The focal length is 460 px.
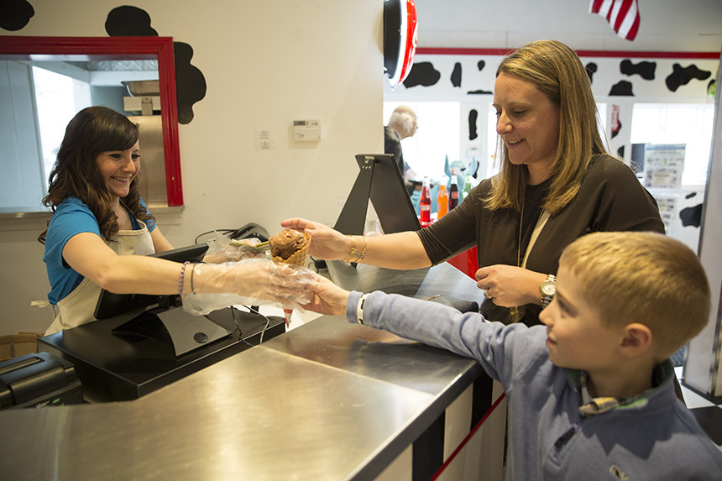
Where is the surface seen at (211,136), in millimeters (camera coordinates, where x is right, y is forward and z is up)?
(-1136, 3480, 789)

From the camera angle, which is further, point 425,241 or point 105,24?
point 105,24

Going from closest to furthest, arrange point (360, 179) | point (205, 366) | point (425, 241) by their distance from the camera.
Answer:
point (205, 366) → point (425, 241) → point (360, 179)

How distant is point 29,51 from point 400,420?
3712mm

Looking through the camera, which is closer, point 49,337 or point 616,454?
point 616,454

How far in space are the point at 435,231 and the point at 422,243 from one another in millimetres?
70

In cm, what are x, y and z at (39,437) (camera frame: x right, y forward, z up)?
(-61, 87, -37)

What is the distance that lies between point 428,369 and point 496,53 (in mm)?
5747

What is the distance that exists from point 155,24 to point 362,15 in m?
1.49

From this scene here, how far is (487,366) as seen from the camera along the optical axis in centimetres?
111

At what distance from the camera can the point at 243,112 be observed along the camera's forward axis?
11.4ft

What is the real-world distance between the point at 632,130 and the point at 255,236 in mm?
5745

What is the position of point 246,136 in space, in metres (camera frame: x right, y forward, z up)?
(-0.88, 3.52, 0.80)

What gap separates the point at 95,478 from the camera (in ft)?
2.49

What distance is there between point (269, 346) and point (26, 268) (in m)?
3.21

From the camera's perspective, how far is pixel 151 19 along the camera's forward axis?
10.7 ft

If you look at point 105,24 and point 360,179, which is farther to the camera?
point 105,24

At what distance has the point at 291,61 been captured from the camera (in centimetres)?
345

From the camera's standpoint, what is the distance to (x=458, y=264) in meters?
3.22

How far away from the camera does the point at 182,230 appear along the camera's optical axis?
142 inches

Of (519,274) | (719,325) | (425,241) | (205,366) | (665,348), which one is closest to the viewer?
(665,348)

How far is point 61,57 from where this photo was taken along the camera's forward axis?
3.31 m

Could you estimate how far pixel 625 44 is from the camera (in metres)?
6.05
